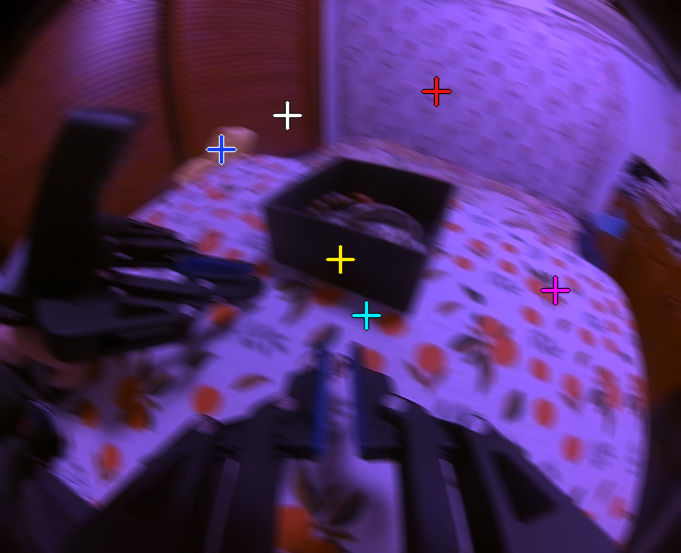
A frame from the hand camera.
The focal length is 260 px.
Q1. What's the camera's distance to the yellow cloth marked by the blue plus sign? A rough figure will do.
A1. Measured from the camera, the yellow cloth marked by the blue plus sign is 53 cm away.

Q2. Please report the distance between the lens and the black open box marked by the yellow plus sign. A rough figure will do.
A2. The distance from the camera to the black open box marked by the yellow plus sign comes out to 18 cm.

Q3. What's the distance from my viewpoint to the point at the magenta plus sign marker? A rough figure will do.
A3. The point at the magenta plus sign marker lies at roughly 20 cm from the camera.

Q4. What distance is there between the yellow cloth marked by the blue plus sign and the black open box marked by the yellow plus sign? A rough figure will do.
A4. From the yellow cloth marked by the blue plus sign to the black open box marked by the yellow plus sign it is 55 cm.

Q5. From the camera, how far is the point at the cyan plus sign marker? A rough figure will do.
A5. In camera coordinates, the point at the cyan plus sign marker has a depth of 19 cm.

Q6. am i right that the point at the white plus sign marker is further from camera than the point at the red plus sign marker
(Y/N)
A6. N

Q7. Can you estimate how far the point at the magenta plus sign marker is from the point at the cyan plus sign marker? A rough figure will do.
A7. A string stretched from the point at the cyan plus sign marker to the point at the magenta plus sign marker would measure 20 cm.

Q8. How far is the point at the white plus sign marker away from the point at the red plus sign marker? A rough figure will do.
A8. In the real scene, the point at the white plus sign marker and the point at the red plus sign marker are separated by 122 cm, point to point.

